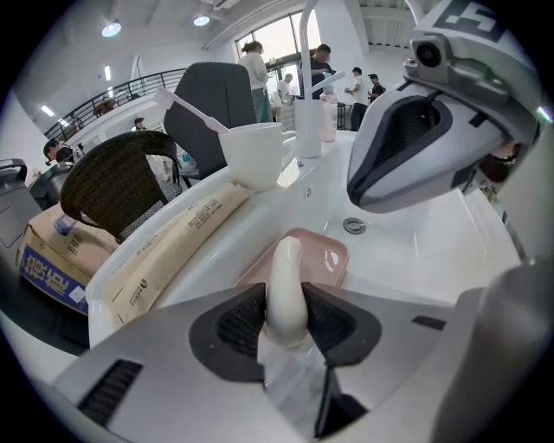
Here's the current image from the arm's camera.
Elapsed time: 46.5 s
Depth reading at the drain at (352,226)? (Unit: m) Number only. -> 0.314
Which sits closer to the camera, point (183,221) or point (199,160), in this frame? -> point (183,221)
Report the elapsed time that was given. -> The elapsed time is 46.5 s.
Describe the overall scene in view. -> A robotic gripper holds a white, rounded, elongated object over a white sink basin, with another gripper at the right. Cups and a long brown paper package rest along the basin's edge. Behind it are chairs, a cardboard box and several people in a bright, open indoor space.
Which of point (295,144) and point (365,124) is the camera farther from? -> point (295,144)
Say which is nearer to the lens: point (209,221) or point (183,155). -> point (209,221)
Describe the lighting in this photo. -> Bright indoor lighting.
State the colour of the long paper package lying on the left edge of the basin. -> The long paper package is tan-brown.
